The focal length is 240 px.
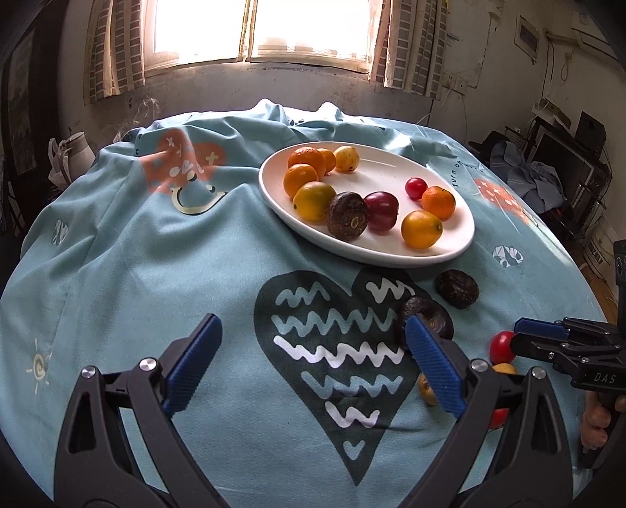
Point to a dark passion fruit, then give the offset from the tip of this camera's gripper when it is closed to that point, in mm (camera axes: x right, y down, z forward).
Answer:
[347, 214], offset (30, -63, 70)

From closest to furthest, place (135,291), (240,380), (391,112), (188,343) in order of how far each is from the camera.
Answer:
(188,343)
(240,380)
(135,291)
(391,112)

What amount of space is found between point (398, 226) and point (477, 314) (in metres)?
0.126

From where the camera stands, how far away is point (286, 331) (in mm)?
160

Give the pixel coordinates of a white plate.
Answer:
(442, 178)

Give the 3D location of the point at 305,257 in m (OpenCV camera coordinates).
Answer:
(-0.006, 0.008, 0.187)

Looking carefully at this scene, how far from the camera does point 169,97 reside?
2.573 feet

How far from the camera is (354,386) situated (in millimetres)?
134

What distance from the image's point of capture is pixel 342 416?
120mm

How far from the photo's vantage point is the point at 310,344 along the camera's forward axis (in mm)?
154

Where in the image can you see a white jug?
[74, 152]

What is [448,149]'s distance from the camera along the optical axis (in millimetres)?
425

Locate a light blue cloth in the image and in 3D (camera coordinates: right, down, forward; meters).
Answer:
(117, 274), at (-0.165, 0.022, 0.152)

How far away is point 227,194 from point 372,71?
0.900 metres

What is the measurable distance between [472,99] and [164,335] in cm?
153.8

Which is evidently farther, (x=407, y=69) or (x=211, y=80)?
(x=211, y=80)

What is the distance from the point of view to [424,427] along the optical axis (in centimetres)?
11.3

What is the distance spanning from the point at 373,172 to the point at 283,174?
0.142 metres

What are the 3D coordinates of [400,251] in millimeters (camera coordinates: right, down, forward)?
(84, 4, 217)

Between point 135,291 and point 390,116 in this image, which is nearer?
point 135,291

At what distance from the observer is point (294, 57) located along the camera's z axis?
0.769 metres

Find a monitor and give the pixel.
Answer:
(563,164)
